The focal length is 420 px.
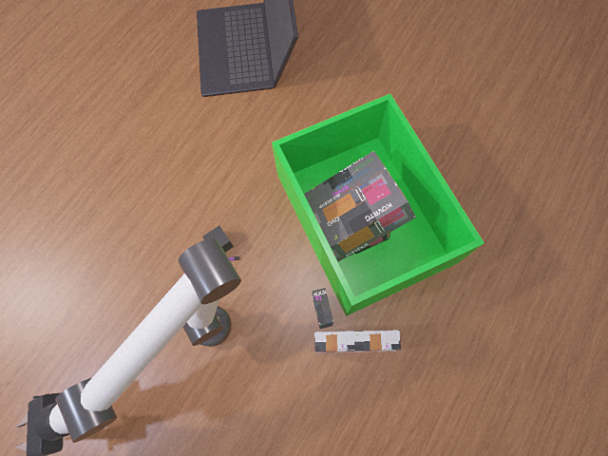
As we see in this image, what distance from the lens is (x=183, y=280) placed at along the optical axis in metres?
0.65

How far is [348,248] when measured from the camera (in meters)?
0.92

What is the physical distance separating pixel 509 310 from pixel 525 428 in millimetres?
251

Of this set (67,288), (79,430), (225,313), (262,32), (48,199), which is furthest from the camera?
(262,32)

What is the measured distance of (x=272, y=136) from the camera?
114.5 cm

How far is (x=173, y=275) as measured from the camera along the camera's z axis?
1.03m

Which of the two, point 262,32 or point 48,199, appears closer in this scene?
point 48,199

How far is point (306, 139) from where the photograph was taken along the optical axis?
3.195 ft

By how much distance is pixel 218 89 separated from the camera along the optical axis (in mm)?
1183

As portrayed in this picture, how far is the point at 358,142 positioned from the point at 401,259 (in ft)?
1.07

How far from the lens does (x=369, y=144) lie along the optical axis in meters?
1.13

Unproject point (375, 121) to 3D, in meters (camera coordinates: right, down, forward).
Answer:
(0.177, -0.264, 1.042)

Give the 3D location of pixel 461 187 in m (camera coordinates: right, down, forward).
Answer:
(0.403, -0.103, 1.083)

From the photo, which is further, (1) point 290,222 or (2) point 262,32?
(2) point 262,32

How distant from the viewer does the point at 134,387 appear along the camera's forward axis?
0.95 meters

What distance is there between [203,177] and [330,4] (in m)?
0.67

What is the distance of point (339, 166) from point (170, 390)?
674mm

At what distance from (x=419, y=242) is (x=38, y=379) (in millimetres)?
939

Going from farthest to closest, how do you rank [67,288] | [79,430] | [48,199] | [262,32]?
[262,32] > [48,199] > [67,288] > [79,430]

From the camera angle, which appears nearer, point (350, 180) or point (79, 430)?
point (79, 430)

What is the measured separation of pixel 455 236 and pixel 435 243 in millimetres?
98

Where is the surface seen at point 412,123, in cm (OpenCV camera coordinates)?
(29.5, -28.2, 114.7)

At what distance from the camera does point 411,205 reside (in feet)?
3.50
